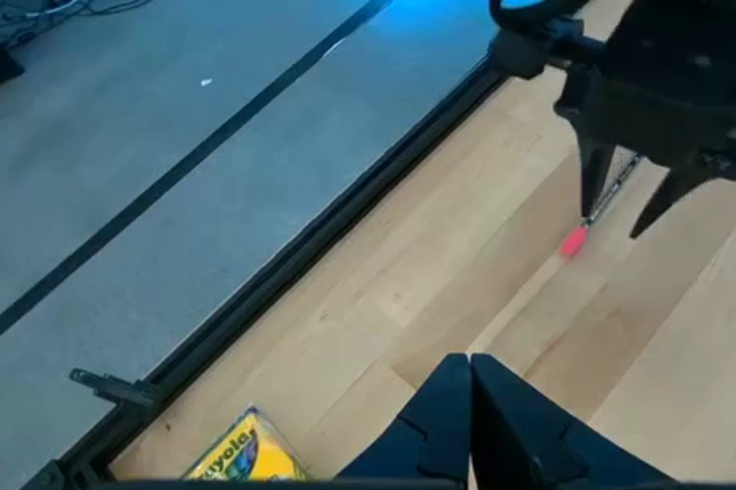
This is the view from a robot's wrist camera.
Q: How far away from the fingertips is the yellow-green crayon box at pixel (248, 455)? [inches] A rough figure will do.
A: 11 in.
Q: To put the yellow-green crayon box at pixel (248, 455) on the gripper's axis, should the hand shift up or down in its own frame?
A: Down.
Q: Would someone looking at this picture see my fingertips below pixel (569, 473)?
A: No.
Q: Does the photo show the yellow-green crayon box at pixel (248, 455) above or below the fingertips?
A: Below.
